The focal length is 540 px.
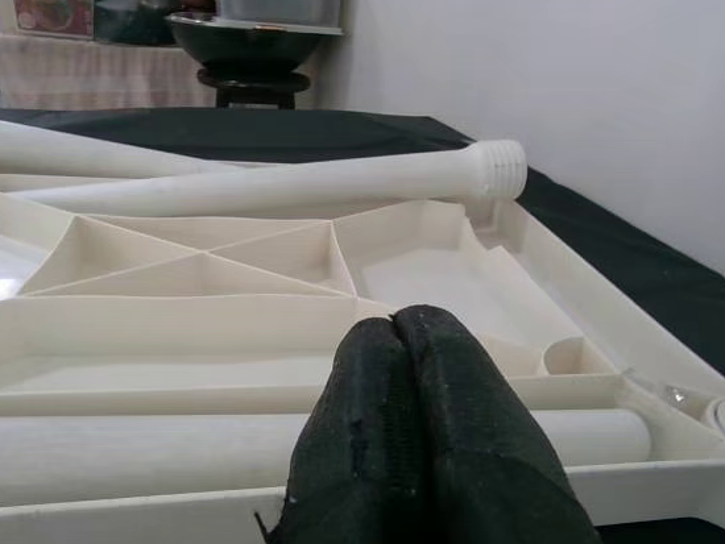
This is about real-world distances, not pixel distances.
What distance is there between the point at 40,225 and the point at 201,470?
25.1cm

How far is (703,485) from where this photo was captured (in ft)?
0.673

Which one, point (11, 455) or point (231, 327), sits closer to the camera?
point (11, 455)

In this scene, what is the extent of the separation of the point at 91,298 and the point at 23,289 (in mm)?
43

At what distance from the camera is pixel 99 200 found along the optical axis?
372 millimetres

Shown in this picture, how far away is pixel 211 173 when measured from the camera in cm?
39.5

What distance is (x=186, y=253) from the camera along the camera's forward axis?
1.008 feet

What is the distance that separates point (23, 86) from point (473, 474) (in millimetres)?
1549

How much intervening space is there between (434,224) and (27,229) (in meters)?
0.279

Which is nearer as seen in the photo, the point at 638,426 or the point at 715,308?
the point at 638,426

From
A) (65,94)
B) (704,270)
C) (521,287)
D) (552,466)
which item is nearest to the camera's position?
(552,466)

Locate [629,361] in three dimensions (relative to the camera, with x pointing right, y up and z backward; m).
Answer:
(0.141, -0.047, -0.281)

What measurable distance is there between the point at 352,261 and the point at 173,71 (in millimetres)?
1218

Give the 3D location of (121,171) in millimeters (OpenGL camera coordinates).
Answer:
(-182, 76, -410)

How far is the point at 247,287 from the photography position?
0.299 m

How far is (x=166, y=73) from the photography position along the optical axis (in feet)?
4.499

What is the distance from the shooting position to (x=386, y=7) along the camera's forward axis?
969 mm

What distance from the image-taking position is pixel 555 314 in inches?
11.76

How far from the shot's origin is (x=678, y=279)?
436mm

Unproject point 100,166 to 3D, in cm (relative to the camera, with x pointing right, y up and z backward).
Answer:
(-19.8, 8.0, -40.8)

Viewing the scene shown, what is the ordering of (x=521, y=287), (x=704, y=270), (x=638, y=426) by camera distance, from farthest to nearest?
(x=704, y=270) > (x=521, y=287) > (x=638, y=426)

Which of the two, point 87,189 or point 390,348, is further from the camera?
point 87,189

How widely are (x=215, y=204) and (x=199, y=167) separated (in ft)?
0.181
